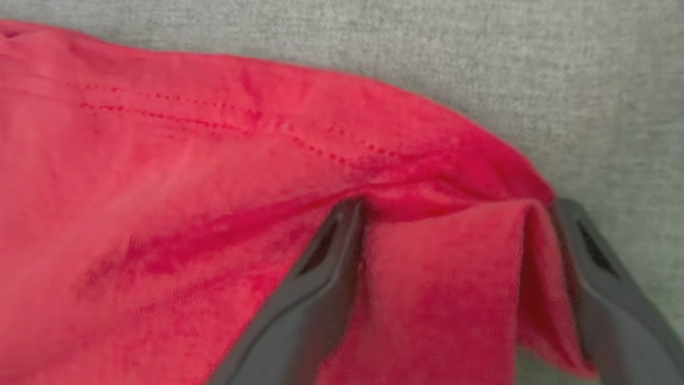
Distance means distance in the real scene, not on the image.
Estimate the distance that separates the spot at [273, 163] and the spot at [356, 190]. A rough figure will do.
approx 19 mm
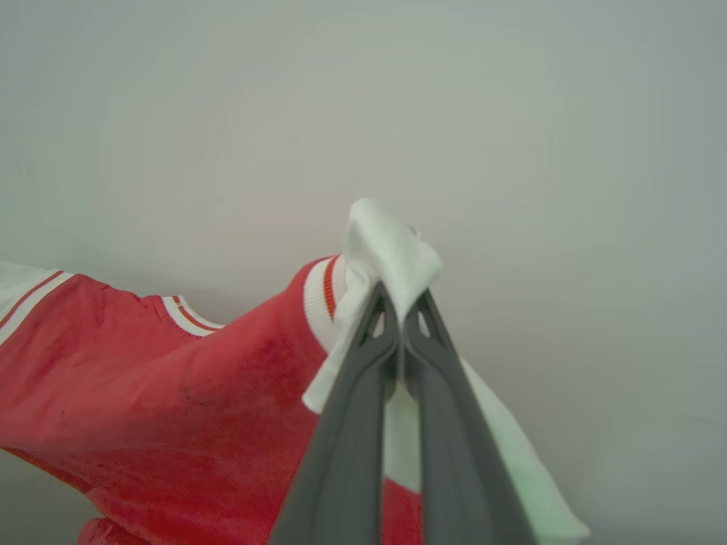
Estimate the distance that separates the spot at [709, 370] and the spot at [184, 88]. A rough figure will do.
approx 422 mm
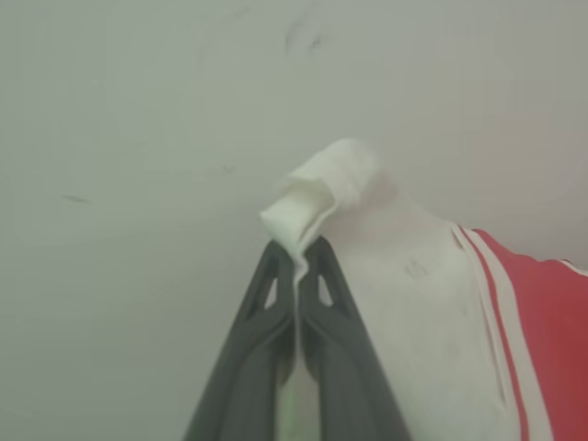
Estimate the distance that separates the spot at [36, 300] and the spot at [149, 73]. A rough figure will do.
approx 159 mm
